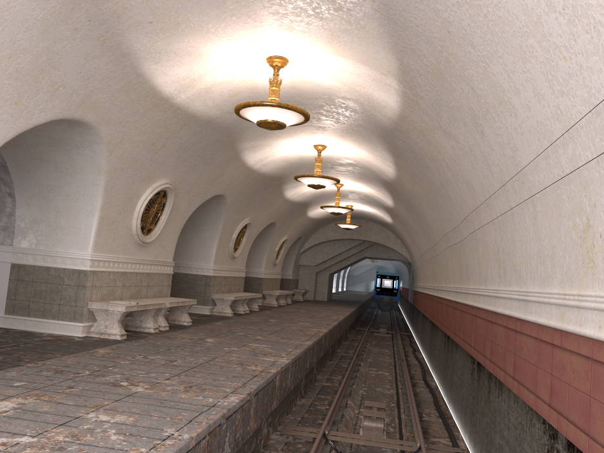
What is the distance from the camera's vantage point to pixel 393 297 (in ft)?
157

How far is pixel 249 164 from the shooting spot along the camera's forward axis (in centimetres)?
1243

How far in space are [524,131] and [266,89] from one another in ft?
16.9

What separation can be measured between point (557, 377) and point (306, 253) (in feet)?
77.7

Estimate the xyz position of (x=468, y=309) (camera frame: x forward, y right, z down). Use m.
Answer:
(8.43, 2.47, 1.23)

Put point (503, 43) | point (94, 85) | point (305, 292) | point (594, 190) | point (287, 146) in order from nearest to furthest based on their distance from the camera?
point (594, 190), point (503, 43), point (94, 85), point (287, 146), point (305, 292)

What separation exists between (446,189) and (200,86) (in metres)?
3.99

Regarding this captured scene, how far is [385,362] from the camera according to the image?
16633mm

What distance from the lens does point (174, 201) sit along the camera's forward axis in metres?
10.8

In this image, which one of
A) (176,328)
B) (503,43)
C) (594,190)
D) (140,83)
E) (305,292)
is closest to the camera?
(594,190)

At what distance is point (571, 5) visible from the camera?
285 centimetres

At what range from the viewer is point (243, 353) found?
26.6 ft

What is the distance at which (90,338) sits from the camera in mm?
8166

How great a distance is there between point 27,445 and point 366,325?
2557 centimetres

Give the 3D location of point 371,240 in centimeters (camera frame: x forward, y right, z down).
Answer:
(2625, 322, 64)

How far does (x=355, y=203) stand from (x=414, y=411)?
12635mm

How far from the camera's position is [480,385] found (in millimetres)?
7510

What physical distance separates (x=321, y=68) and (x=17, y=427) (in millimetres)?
5607

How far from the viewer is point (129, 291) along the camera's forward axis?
9750 mm

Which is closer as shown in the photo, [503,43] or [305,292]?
[503,43]

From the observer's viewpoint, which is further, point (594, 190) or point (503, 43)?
point (503, 43)

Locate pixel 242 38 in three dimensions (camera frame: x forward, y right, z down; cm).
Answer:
(690, -73, -229)

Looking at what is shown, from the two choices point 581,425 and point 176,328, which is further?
point 176,328
